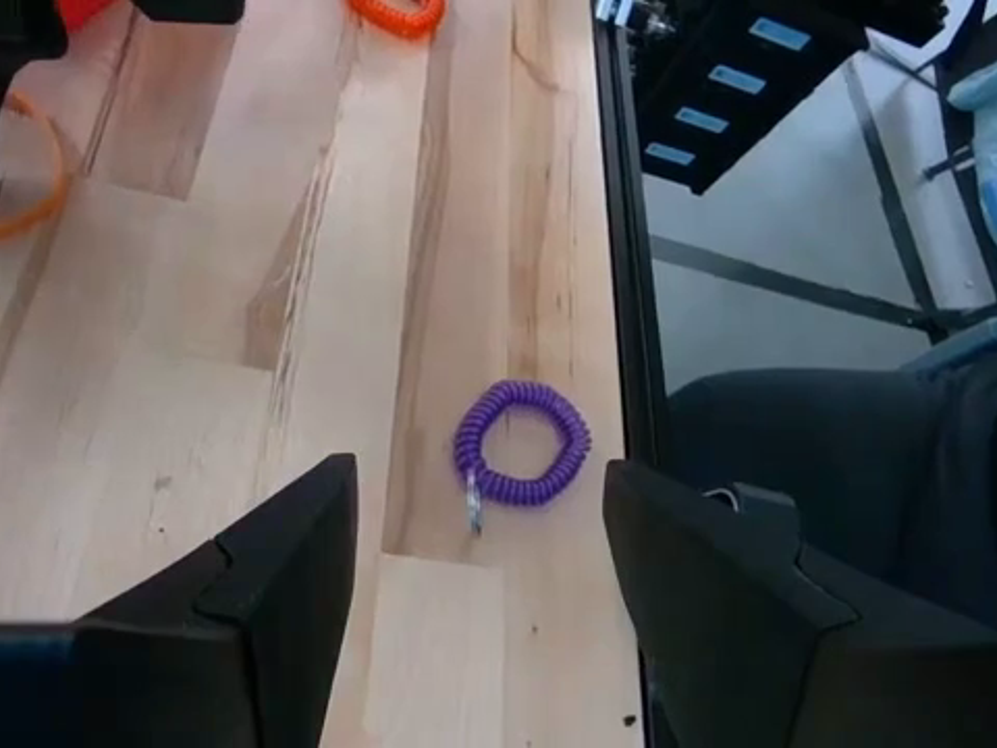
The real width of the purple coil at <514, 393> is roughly 4.4 cm.
